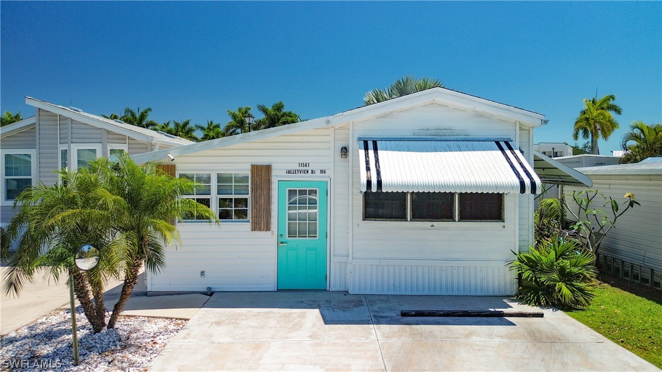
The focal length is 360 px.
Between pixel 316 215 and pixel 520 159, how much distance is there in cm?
412

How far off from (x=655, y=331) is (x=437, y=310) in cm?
332

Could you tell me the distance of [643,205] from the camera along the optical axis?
28.8 ft

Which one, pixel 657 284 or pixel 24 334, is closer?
pixel 24 334

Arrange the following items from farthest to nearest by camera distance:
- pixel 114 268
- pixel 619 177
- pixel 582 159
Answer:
pixel 582 159, pixel 619 177, pixel 114 268

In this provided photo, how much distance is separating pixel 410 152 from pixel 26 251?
6.16 metres

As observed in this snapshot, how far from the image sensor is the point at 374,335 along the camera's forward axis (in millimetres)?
5441

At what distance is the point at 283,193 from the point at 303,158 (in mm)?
860

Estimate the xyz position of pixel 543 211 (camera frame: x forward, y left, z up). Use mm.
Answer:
(10688, -6331, -751)

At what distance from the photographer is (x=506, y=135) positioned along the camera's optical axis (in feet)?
24.4

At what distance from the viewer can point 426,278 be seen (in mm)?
7367

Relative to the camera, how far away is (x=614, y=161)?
19.0 metres

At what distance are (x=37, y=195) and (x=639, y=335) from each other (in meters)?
8.94

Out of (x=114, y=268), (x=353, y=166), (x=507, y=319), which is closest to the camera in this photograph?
(x=114, y=268)

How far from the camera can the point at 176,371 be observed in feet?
14.6

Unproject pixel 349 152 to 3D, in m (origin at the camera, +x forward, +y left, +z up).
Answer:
(7.38, -0.39, 0.68)

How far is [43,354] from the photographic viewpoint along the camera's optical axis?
15.4 ft

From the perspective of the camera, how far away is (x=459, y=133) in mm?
7488

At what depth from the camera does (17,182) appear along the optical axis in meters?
11.8

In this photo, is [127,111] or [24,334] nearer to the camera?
[24,334]

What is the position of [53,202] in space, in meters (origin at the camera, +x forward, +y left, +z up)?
(4.70, 3.64, -0.22)

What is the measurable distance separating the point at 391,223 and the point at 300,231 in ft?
6.22

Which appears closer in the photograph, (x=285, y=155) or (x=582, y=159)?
(x=285, y=155)
